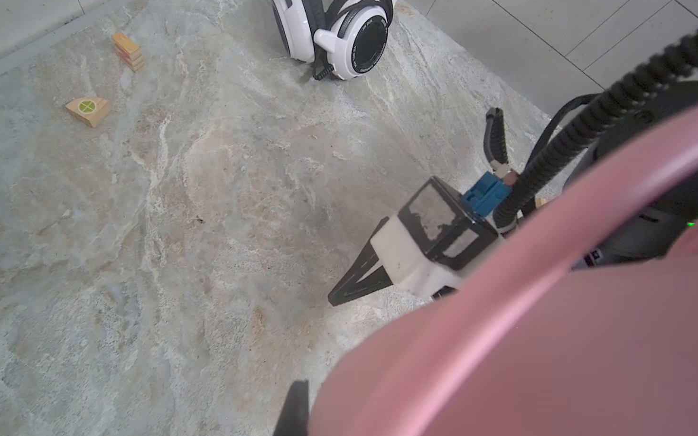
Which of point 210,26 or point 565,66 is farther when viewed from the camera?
point 565,66

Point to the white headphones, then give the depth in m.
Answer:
(341, 25), 0.389 m

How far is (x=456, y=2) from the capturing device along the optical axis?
61.4 centimetres

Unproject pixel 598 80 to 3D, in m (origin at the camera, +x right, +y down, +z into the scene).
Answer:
(0.415, -0.218, 0.598)

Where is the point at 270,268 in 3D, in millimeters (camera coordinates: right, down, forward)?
(-89, 53, 344)

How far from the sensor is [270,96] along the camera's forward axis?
0.418 meters

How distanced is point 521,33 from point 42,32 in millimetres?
730

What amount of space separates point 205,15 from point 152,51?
9.7cm

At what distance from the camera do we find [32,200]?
0.918 ft

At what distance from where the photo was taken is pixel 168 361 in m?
0.281

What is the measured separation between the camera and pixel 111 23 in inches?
14.58

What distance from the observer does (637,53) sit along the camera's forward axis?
1.803 ft

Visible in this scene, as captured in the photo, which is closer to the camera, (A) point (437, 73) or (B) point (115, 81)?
(B) point (115, 81)

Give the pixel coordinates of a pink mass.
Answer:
(558, 355)

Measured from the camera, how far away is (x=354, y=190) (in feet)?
1.360

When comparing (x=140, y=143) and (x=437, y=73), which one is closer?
(x=140, y=143)

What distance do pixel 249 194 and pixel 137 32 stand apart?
0.835 feet

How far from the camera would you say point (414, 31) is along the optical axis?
1.843ft

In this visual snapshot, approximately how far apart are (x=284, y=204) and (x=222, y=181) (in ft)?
0.249
